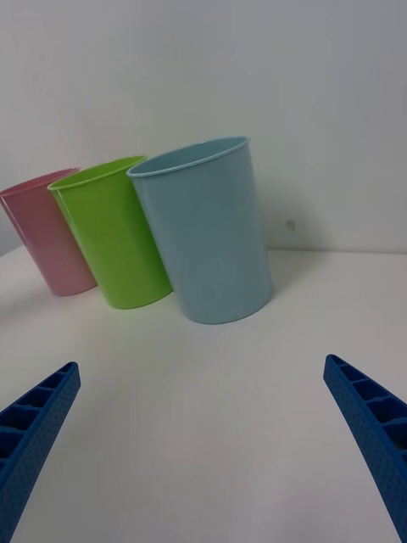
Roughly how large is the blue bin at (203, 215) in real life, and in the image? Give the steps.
Real span ≈ 26.8 cm
Edges: (185, 148), (238, 318)
Span in the image = √((238 - 185)² + (318 - 148)²) = 178 px
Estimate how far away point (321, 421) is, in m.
0.302
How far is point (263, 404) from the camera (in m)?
0.334
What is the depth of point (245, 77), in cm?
48.3
